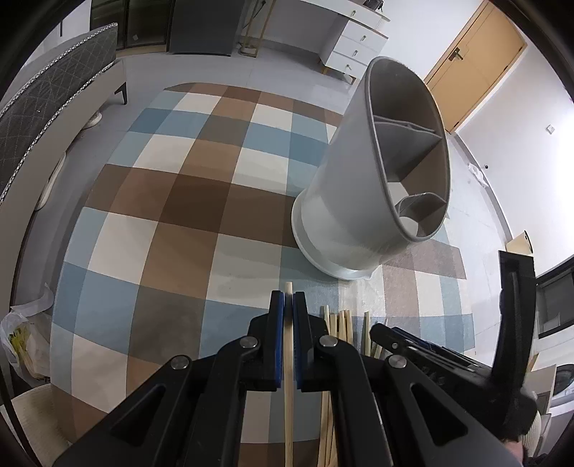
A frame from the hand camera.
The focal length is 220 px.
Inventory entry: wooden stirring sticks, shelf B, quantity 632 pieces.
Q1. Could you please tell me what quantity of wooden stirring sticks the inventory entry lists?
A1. The entry lists 632 pieces.

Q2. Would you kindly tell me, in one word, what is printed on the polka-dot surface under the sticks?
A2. Checks

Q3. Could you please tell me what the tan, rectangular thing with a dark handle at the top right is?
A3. A wooden door

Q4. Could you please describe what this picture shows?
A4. A black gripper is positioned over a checked surface with several thin wooden sticks and a large grey container on it, in a room with drawers and a wooden door in the background.

Q5. Give the depth of the surface at (408,110) relative to the camera. No need to be exact. Don't use digits.
A5. fourteen centimetres

